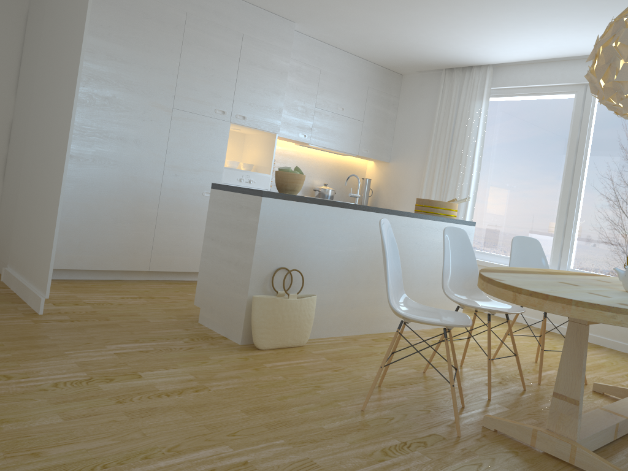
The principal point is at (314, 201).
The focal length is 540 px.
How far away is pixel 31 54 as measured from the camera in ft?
14.0

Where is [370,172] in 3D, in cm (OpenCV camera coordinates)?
(75, -39, 730)

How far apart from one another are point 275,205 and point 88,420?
1.66 metres

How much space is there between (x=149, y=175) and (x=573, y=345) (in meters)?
3.57

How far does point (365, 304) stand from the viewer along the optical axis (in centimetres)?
402

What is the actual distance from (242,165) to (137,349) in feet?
9.86

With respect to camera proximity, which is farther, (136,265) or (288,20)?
(288,20)

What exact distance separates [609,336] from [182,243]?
3.98 metres

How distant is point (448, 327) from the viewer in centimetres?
252

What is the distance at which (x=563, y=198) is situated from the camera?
5.42 meters

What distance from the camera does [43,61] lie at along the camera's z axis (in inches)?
154

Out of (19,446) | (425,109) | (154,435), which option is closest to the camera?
(19,446)

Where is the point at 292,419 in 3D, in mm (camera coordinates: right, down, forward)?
(-91, 932, 2322)

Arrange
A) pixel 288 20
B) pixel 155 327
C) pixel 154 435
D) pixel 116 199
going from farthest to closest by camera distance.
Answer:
1. pixel 288 20
2. pixel 116 199
3. pixel 155 327
4. pixel 154 435

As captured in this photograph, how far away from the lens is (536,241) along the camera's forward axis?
3984 mm

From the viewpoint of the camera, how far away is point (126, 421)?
2076mm

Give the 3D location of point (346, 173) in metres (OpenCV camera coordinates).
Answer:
(0.43, -0.36, 7.11)

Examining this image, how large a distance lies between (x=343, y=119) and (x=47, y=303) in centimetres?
392

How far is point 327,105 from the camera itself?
624 cm

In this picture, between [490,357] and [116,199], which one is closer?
[490,357]

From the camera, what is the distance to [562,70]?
5.51 m

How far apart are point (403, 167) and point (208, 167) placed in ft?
9.15

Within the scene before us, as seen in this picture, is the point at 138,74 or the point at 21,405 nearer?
the point at 21,405
